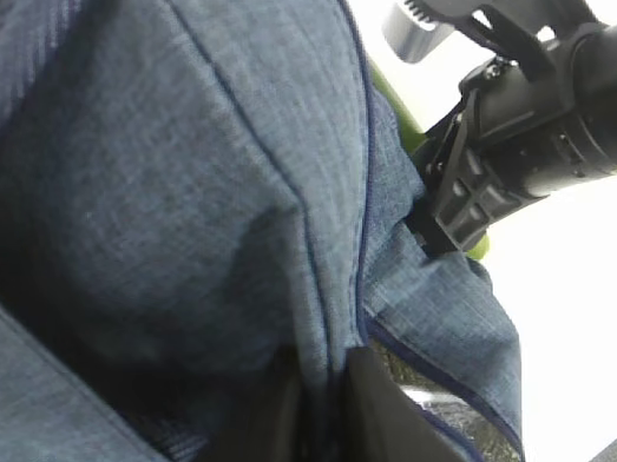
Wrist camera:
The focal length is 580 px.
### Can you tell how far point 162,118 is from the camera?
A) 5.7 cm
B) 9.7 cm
B) 9.7 cm

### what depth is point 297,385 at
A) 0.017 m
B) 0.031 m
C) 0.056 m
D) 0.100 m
D) 0.100 m

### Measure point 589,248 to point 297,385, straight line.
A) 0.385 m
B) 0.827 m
A) 0.385 m

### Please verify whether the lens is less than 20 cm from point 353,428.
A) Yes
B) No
A) Yes

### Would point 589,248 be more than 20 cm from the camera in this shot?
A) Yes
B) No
A) Yes

